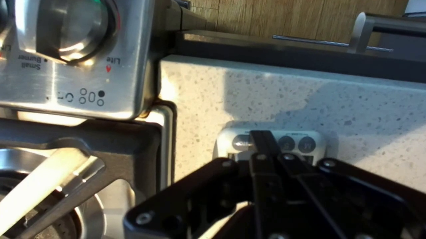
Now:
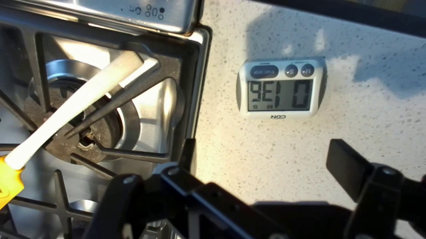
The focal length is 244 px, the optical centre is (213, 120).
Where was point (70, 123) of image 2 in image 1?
[5, 235]
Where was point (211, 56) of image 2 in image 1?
[179, 135]
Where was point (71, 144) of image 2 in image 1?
out of view
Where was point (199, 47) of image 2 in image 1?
[160, 129]
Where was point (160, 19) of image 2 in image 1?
[99, 105]
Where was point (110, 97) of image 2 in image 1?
[62, 190]
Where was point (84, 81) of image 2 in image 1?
[25, 174]
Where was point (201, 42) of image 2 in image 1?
[162, 123]
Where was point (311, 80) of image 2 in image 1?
[311, 156]
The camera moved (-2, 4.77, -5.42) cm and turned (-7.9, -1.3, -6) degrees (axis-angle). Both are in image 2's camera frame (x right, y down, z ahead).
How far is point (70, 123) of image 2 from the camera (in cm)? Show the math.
In image 1: (5, 235)
Lens distortion: small
Corrected for the turn = (5, 235) rotated by (7.9, 1.3, 6) degrees = (15, 174)
Disparity in x = 15 - 70 = -55 px
Pixels from centre = 15 - 213 = -198 px
Depth = (focal length × move right - pixels from centre × move ahead) / disparity = (244 × (-2) - (-198) × (-5.42)) / (-55) = (-488 - 1073.16) / (-55) = -1561.16 / (-55) = 28.4 cm
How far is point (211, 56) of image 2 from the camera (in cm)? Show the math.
In image 1: (179, 135)
Lens distortion: small
Corrected for the turn = (179, 135) rotated by (7.9, 1.3, 6) degrees = (185, 98)
Disparity in y = 98 - 56 = 42 px
Pixels from centre = 98 - 120 = -22 px
Depth = (focal length × move down - pixels from centre × move ahead) / disparity = (244 × 4.77 - (-22) × (-5.42)) / 42 = (1163.88 - 119.24) / 42 = 1044.64 / 42 = 24.9 cm
